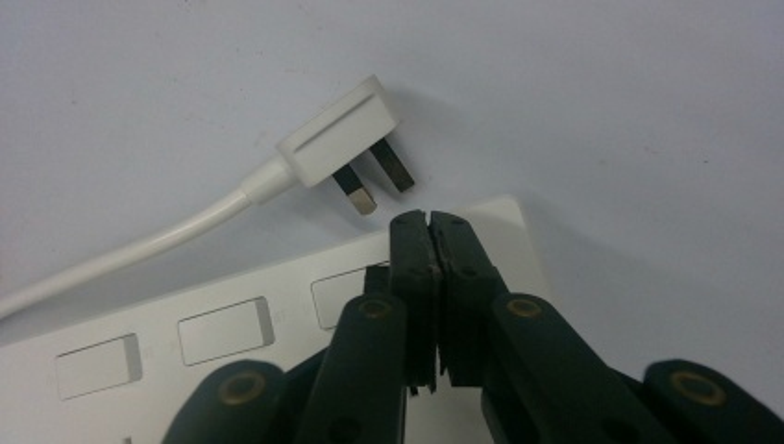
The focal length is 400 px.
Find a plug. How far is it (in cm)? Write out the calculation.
Pixel: (346, 132)
Opposite edges: (309, 186), (389, 132)
Span in the image = sqrt((389 - 309)**2 + (186 - 132)**2) = 97 px
Physical span ~ 2.7 cm
Distance = focal length * physical span / span in the image = 400 * 2.7 / 97 = 11.1 cm
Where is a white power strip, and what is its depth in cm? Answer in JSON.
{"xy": [98, 382], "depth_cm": 12.3}
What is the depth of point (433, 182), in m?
0.14
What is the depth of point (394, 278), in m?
0.07
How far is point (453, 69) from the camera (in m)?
0.14
